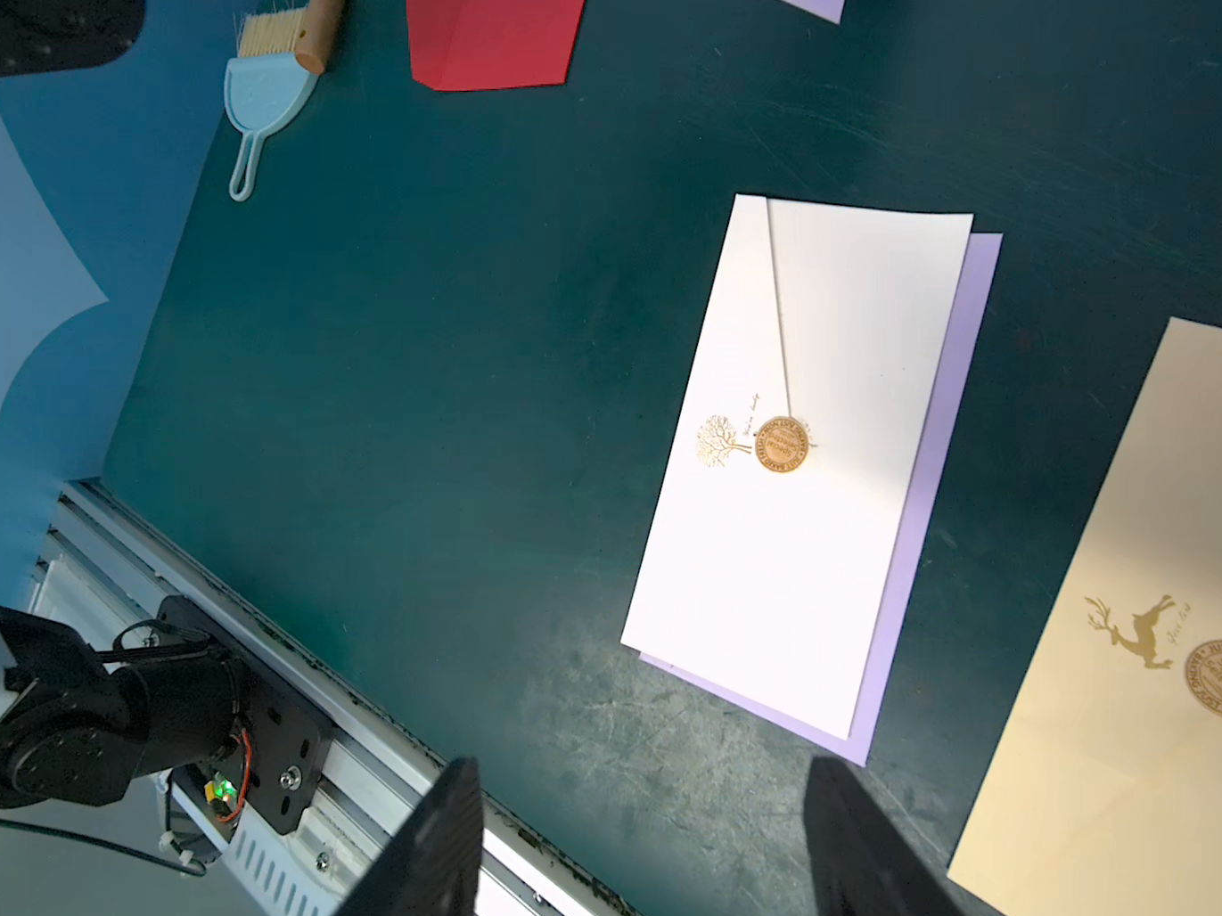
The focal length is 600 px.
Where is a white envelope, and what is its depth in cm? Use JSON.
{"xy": [802, 531], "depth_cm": 28.0}
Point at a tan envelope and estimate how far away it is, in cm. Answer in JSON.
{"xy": [1218, 790], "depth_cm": 21.0}
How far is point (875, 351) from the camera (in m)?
0.279
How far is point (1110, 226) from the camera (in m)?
0.250
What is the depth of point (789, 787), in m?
0.268
